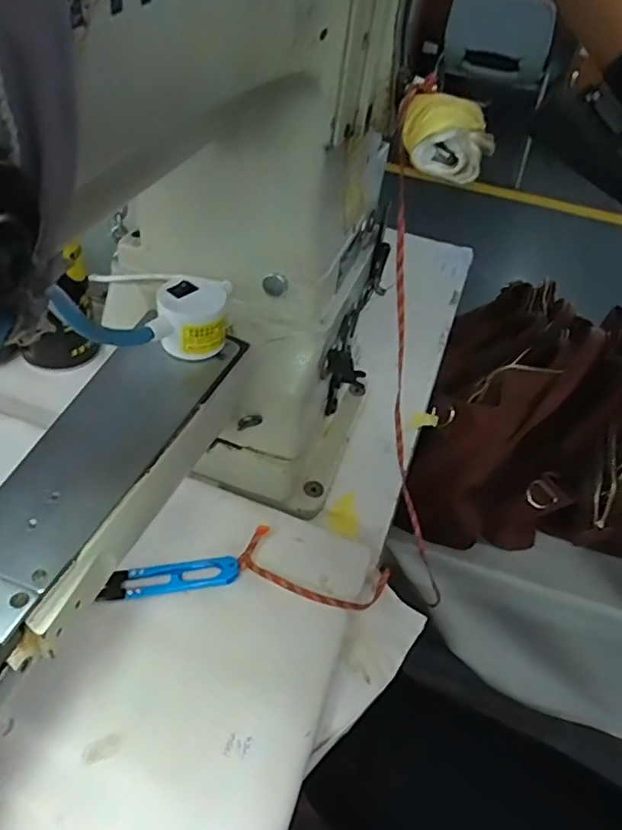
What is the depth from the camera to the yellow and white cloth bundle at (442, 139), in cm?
27.7
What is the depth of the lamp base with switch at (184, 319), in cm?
32.3
